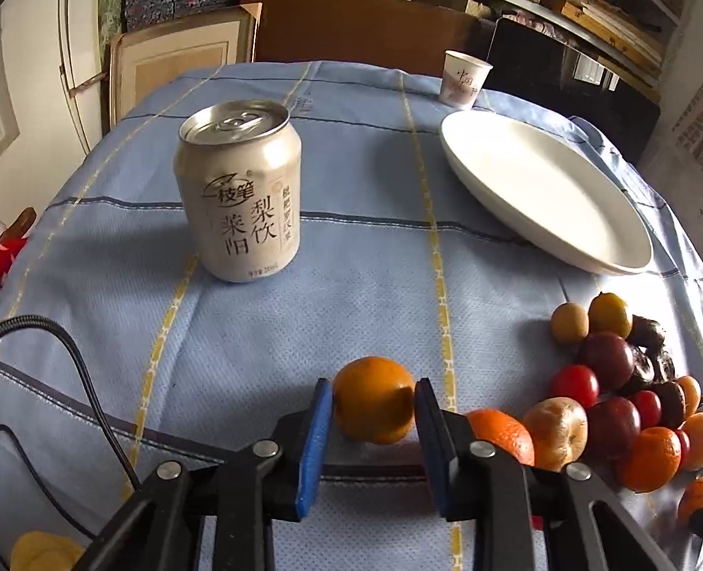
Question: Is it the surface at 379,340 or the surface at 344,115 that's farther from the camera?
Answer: the surface at 344,115

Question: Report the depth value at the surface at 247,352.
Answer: 15.7 cm

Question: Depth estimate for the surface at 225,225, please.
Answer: 14.3 cm

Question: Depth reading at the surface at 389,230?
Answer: 22.0 cm

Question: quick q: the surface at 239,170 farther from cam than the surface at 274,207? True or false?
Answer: false

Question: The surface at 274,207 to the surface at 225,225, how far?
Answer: 2.5 cm

